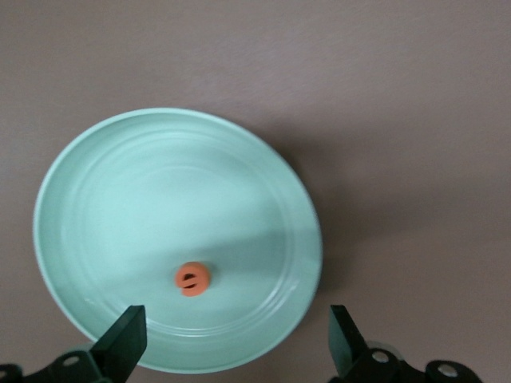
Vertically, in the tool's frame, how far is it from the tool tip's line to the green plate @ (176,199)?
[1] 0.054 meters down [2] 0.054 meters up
2
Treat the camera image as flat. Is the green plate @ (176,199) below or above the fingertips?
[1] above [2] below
1
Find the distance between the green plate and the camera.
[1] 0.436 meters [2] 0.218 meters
2
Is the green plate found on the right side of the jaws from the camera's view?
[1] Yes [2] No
2
